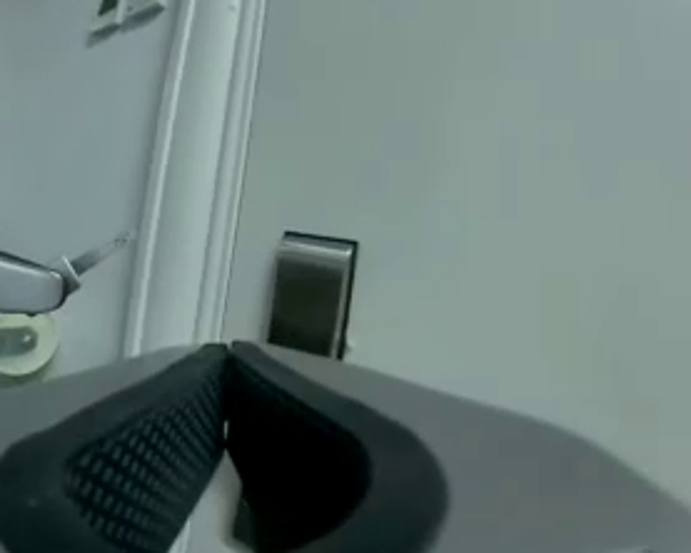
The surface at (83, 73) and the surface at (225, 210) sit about 42.4 cm from each other.
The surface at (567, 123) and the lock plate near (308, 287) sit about 23.8 cm from each other.
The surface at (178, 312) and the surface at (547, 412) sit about 33.7 cm from each other.
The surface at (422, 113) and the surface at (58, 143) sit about 59.4 cm from each other.
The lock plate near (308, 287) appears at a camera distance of 33.1 cm.
